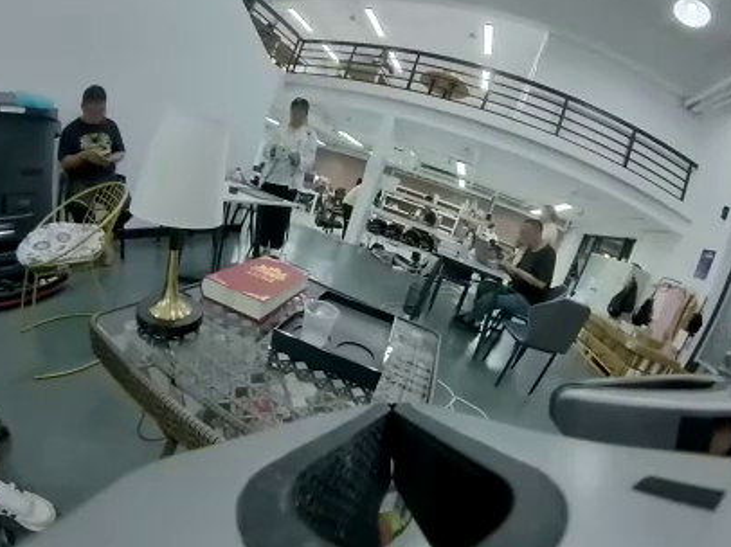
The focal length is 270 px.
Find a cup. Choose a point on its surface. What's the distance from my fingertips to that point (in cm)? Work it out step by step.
Where the fingertips would meet: pixel (400, 399), depth: about 11.0 cm
Cup: pixel (319, 315), depth: about 53.5 cm
Ahead = object depth - fingertip depth = 53.5 - 11.0 = 42.5 cm
Right of the fingertips: about -13.2 cm
Down from the fingertips: about 3.0 cm
Total distance = sqrt(ahead^2 + right^2 + down^2) = sqrt(42.5^2 + (-13.2)^2 + 3.0^2) = 44.6 cm
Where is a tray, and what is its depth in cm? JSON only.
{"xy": [351, 353], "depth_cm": 53.6}
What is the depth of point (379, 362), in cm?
52.5
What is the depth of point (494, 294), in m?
2.201
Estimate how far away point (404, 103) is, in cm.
396.8
